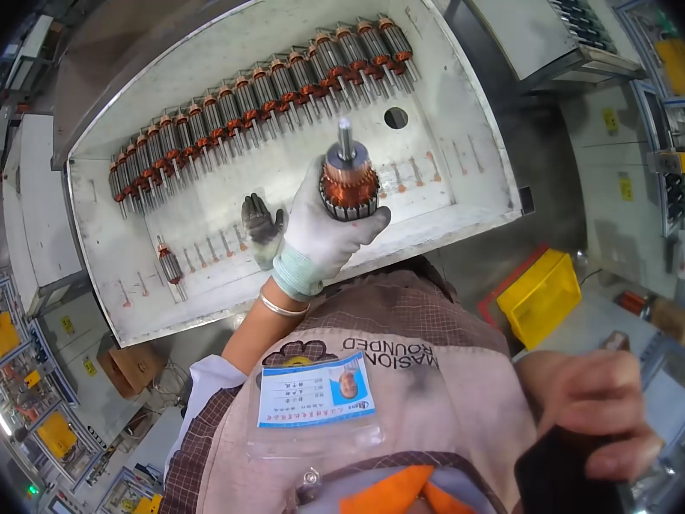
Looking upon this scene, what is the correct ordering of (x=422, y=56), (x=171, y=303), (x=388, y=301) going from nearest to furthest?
(x=388, y=301) → (x=422, y=56) → (x=171, y=303)

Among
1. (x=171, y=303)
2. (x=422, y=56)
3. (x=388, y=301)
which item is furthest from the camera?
(x=171, y=303)

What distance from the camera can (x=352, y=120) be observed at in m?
0.671

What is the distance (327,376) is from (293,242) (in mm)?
119

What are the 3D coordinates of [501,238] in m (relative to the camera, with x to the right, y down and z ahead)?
(0.890, -0.107, 1.285)

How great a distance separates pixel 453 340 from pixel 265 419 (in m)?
0.187

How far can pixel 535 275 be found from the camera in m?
1.292

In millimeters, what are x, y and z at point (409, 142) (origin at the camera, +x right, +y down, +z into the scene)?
(188, -324, 683)

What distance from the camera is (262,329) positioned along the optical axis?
26.1cm

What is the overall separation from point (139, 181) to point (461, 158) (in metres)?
0.911

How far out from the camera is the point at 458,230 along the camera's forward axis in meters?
0.414

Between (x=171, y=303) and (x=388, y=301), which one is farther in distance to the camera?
(x=171, y=303)

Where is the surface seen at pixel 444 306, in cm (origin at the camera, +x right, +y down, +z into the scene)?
(11.7, 5.7, 28.3)

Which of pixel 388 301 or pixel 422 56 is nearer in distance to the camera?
pixel 388 301

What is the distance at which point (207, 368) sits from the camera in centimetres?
26.2

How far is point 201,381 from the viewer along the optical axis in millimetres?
235

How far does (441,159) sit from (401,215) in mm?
203

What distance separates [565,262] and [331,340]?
1.705m

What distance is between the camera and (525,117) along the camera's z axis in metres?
1.187

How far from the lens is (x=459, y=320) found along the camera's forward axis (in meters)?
0.259

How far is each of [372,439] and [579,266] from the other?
222.2 centimetres

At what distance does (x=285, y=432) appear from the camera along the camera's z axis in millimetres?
151
